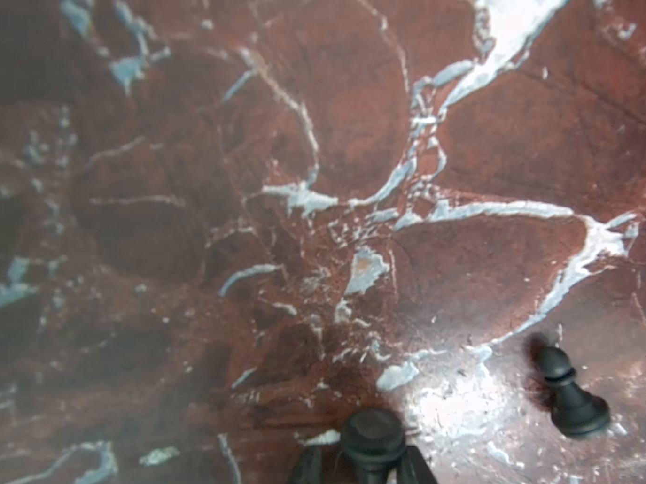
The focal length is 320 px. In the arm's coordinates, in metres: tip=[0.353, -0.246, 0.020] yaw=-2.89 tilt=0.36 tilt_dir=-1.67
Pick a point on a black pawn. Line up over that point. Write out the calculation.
Black pawn: pixel (567, 390)
Going straight down, the gripper lands at: (358, 458)
Offset right in the image ~ 0.062 m
Offset up in the image ~ 0.019 m
Image right, in the arm's axes = (cos(yaw), sin(yaw)) = (cos(-2.89), sin(-2.89)) = (-0.969, -0.249)
Image up, in the arm's axes = (-sin(yaw), cos(yaw)) = (0.249, -0.969)
Move = offset right * image right + offset up * image up = 0.062 * (-0.969, -0.249) + 0.019 * (0.249, -0.969) = (-0.055, -0.034) m
Target = tip + move = (0.353, -0.246) + (-0.055, -0.034) = (0.298, -0.280) m
Length of the move = sqrt((-0.055)**2 + (-0.034)**2) = 0.065 m
Lined up already (within 0.02 m)? 0.065 >= 0.02, so no
